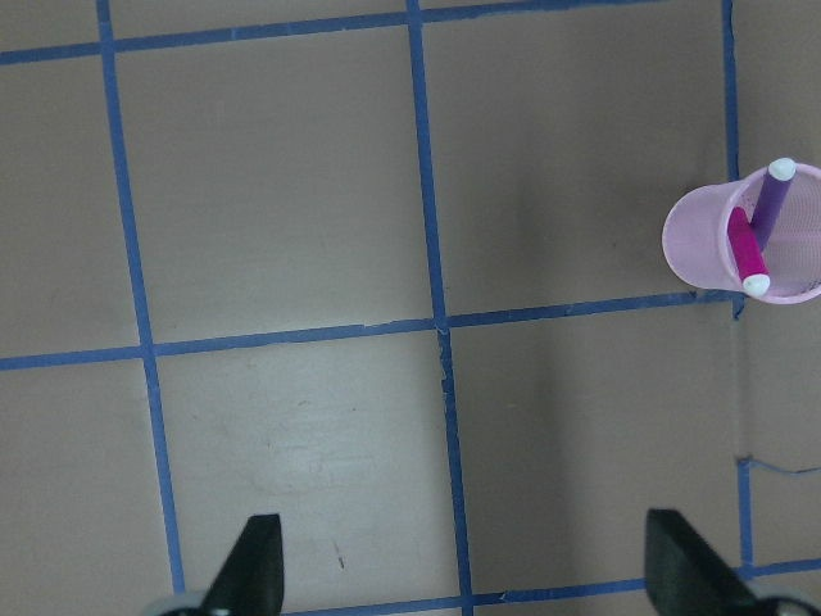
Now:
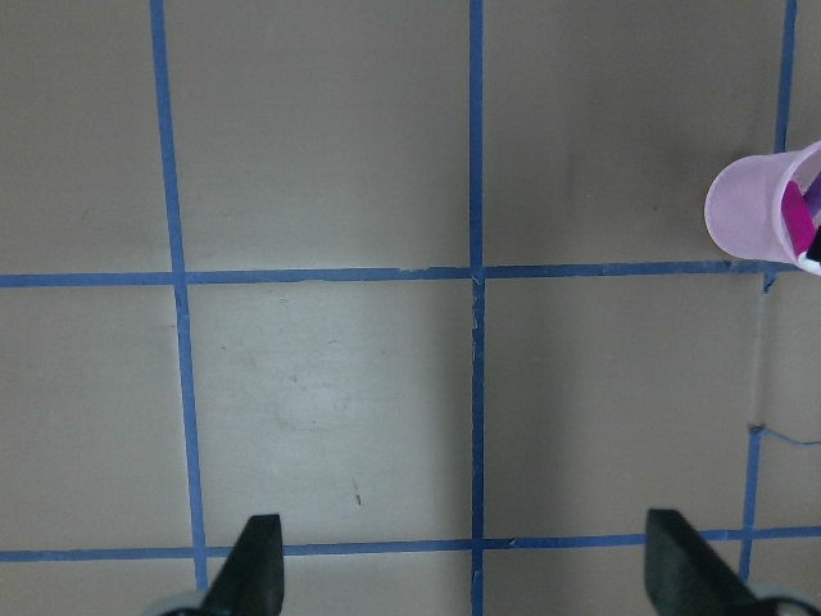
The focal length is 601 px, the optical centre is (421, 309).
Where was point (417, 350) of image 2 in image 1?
[388, 405]
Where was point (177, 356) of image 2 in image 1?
[150, 428]
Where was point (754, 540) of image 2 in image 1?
[755, 577]
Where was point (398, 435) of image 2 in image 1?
[376, 493]
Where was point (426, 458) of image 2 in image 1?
[407, 515]
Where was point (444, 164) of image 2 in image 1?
[399, 219]
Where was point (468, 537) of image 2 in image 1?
[457, 594]
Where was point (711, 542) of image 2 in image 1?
hidden
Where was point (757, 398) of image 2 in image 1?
[741, 429]
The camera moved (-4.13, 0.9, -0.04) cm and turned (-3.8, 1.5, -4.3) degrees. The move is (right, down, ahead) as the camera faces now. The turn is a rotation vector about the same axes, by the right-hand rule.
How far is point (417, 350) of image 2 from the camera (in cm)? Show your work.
Match in image 1: (388, 405)
Lens distortion: small
Without the rotation = (388, 405) rotated by (3.8, -1.5, 4.3) degrees = (367, 361)
Parallax in x = 367 - 417 = -50 px
Pixels from centre = 367 - 421 = -54 px
Depth = (focal length × move right - pixels from centre × move ahead) / parallax = (601 × (-4.13) - (-54) × (-0.04)) / (-50) = (-2482.13 - 2.16) / (-50) = -2484.29 / (-50) = 49.7 cm
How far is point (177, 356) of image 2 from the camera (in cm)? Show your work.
Match in image 1: (150, 428)
Lens distortion: small
Without the rotation = (150, 428) rotated by (3.8, -1.5, 4.3) degrees = (127, 367)
Parallax in x = 127 - 177 = -50 px
Pixels from centre = 127 - 421 = -294 px
Depth = (focal length × move right - pixels from centre × move ahead) / parallax = (601 × (-4.13) - (-294) × (-0.04)) / (-50) = (-2482.13 - 11.76) / (-50) = -2493.89 / (-50) = 49.9 cm
